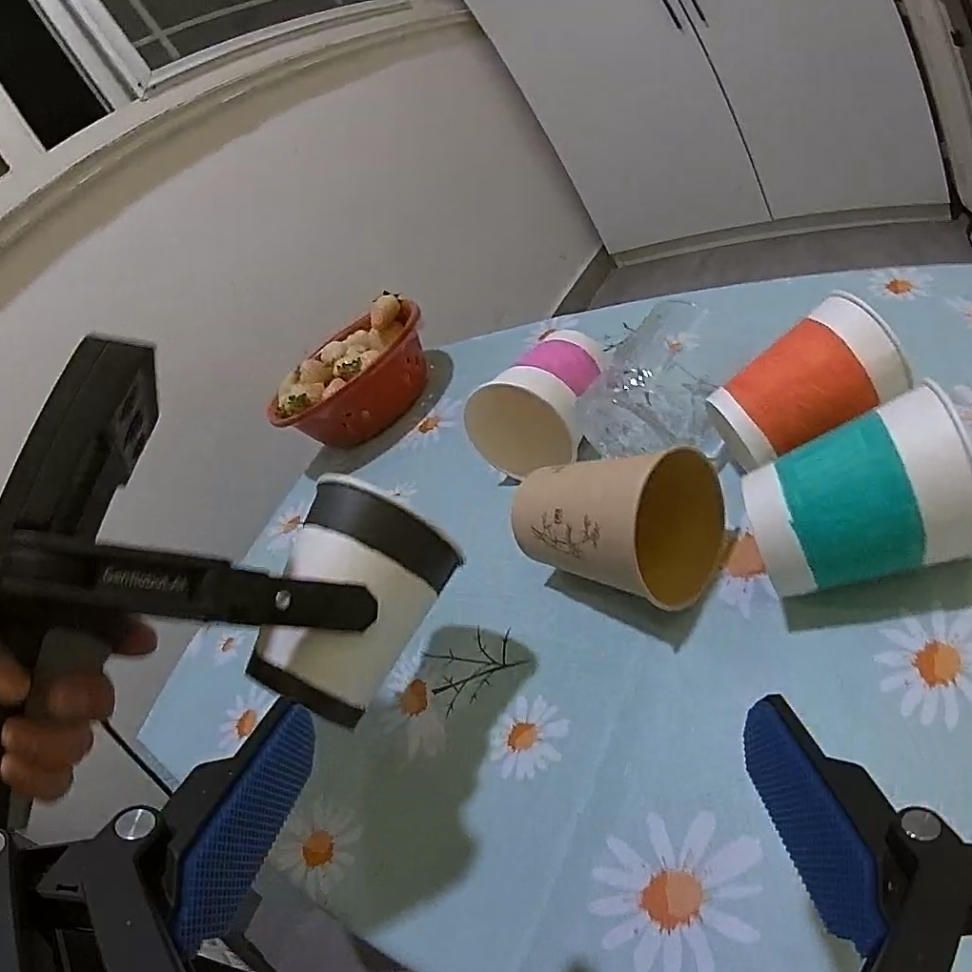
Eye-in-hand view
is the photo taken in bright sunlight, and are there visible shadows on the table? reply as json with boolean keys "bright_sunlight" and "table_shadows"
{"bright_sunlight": false, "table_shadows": true}
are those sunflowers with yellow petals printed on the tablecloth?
no, the flowers on the tablecloth have white petals with orange centers.
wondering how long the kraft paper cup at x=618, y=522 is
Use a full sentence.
The estimate for the length of the kraft paper cup at x=618, y=522 is 99 mm.
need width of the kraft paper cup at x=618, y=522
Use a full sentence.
In reality, the kraft paper cup at x=618, y=522 is 59 mm wide.
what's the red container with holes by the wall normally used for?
holding or draining food
